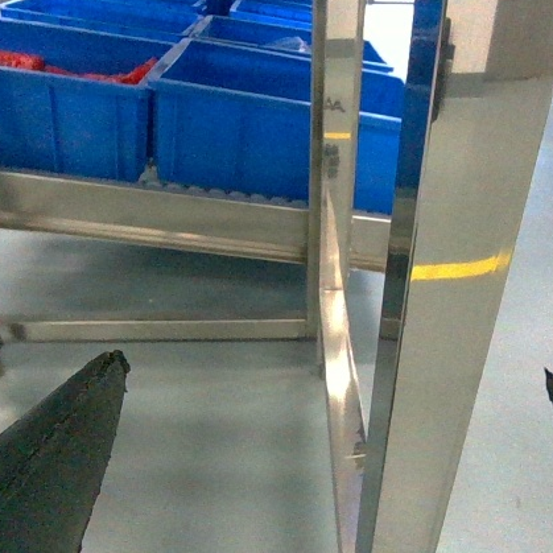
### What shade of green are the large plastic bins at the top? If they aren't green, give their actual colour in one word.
Blue

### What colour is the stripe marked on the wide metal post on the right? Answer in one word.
Yellow

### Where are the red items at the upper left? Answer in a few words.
In a blue bin

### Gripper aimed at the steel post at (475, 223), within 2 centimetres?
Nope

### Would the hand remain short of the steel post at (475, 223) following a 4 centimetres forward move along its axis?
Yep

